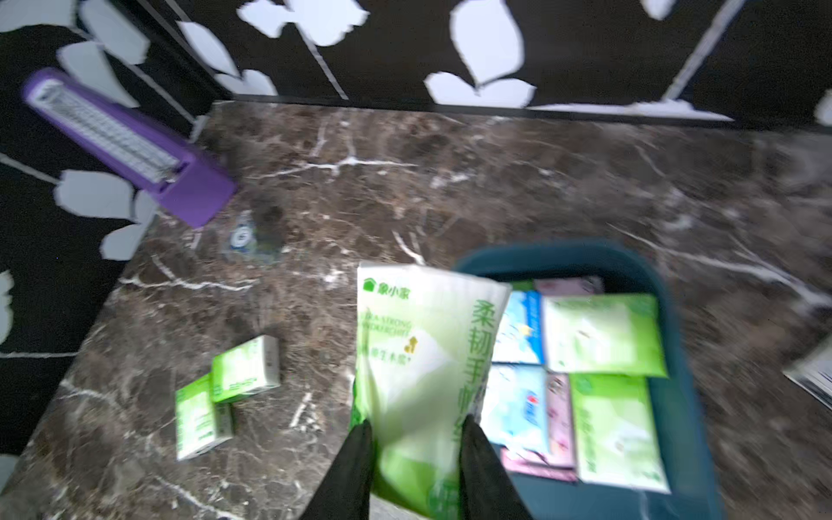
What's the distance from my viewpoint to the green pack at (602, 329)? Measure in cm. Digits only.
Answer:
20.7
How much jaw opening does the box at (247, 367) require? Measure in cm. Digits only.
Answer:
5.5
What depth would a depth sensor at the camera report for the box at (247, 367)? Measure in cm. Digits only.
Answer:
32.5
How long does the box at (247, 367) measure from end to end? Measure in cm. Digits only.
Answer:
7.7
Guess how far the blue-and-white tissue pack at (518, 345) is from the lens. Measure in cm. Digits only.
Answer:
22.3
